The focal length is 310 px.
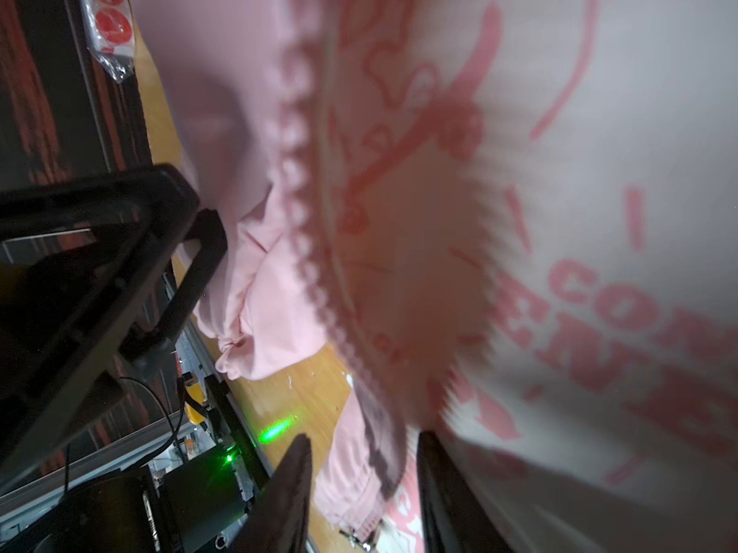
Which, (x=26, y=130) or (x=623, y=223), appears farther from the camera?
(x=26, y=130)

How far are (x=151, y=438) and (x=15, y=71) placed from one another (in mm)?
539

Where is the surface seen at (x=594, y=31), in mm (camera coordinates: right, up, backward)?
(27, 27, -37)

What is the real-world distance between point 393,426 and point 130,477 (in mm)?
276

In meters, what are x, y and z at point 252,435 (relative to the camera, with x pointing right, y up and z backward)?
(-0.105, -0.135, -0.278)

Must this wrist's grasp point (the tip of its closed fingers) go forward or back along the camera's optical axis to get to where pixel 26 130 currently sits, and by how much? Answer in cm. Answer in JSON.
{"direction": "forward", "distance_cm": 22.8}

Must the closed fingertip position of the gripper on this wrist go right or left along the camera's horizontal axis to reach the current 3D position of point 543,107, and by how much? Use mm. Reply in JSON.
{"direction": "right", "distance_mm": 27}

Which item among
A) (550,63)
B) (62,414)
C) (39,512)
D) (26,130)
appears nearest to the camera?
(550,63)

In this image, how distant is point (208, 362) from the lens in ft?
1.168

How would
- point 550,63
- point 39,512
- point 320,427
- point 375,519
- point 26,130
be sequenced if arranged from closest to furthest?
point 550,63 → point 375,519 → point 320,427 → point 26,130 → point 39,512

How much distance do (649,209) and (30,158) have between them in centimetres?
52.0

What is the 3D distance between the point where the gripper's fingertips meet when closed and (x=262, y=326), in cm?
5.6

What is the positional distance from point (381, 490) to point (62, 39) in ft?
1.613

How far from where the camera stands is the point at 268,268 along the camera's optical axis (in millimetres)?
109

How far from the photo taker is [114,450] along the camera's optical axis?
0.528m

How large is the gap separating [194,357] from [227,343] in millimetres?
283

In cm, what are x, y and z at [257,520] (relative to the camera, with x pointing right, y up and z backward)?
(-2.3, -4.6, -6.2)

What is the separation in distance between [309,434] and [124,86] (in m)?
0.438

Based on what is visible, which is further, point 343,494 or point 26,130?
point 26,130

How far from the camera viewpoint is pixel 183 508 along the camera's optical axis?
244mm

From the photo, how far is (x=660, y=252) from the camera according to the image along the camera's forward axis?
41mm

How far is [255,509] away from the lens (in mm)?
65

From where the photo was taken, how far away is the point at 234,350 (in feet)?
0.528

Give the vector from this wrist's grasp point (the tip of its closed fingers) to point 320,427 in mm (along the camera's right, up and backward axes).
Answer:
(-21, -24, -66)

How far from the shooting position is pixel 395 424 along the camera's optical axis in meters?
0.086

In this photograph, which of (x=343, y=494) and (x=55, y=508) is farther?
(x=55, y=508)

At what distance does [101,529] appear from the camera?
213 millimetres
